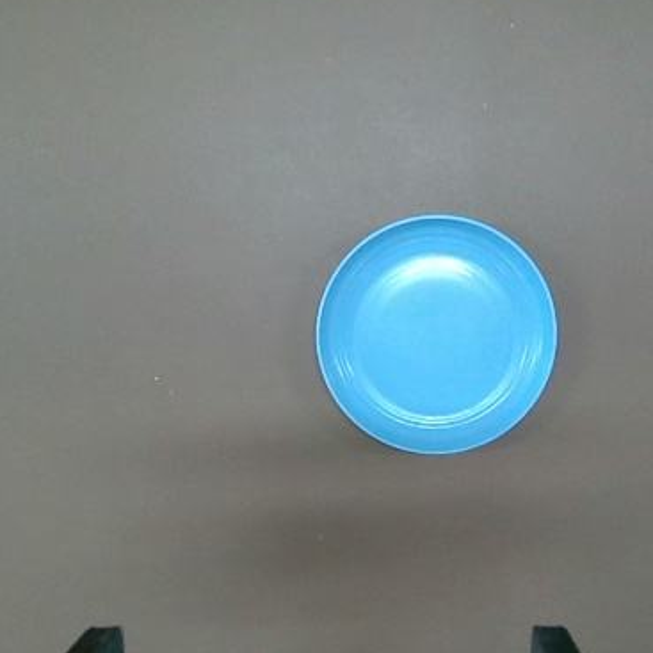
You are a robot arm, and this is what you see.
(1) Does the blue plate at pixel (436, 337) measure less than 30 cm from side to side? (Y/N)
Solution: Y
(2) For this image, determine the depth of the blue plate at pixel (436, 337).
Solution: Approx. 58.5 cm
